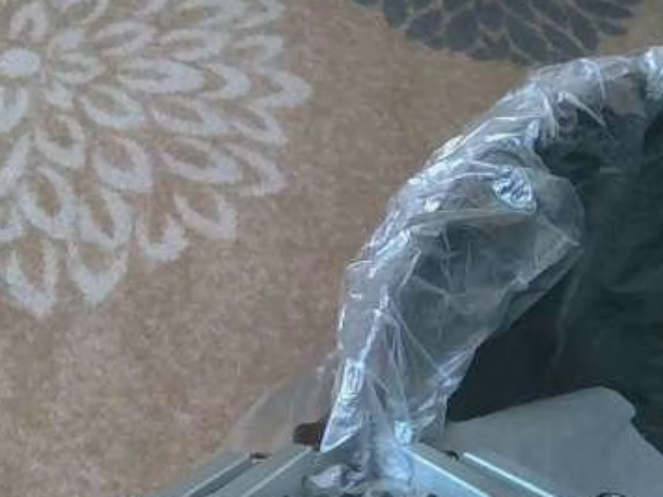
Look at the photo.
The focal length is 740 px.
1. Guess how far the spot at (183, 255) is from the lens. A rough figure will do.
I'd estimate 51 centimetres.
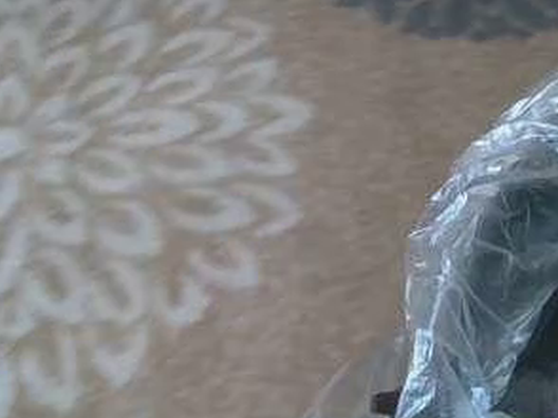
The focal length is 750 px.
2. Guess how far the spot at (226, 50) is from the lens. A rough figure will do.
I'd estimate 64 centimetres.
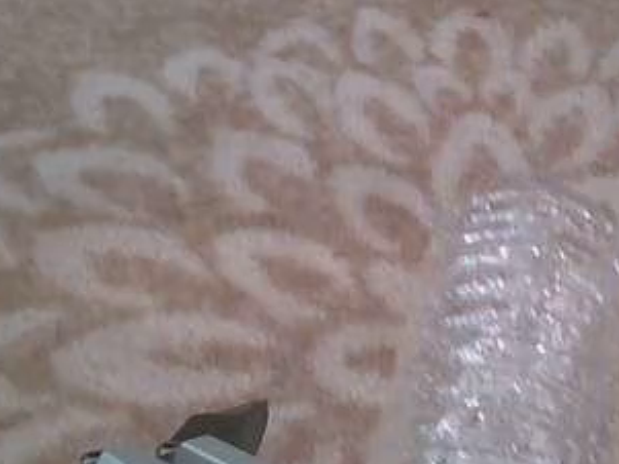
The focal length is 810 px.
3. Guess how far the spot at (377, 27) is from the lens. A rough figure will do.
I'd estimate 40 centimetres.
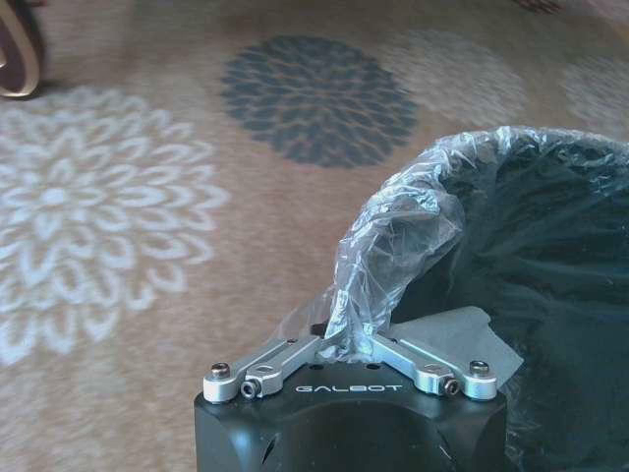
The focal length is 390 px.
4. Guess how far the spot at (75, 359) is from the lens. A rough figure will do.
I'd estimate 42 centimetres.
